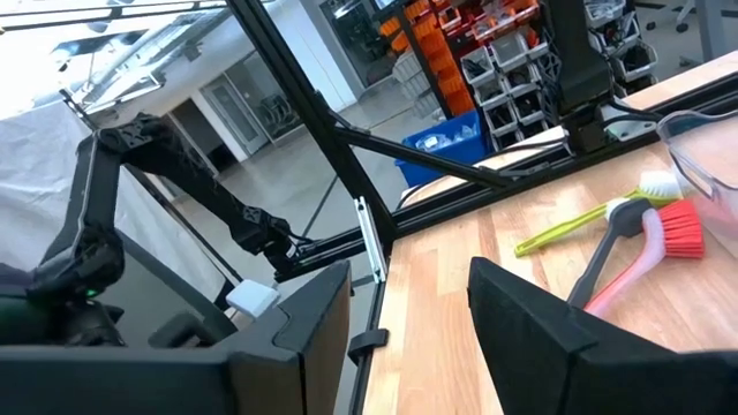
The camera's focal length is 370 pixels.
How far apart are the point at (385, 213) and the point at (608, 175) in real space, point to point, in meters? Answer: approx. 0.349 meters
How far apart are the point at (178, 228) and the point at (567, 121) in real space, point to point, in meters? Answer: approx. 2.468 meters
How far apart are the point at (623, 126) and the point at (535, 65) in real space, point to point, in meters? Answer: approx. 1.732 meters
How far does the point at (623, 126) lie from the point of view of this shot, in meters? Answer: approx. 0.564 meters
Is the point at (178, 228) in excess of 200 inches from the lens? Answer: no
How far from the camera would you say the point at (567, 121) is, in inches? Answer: approx. 21.8 inches
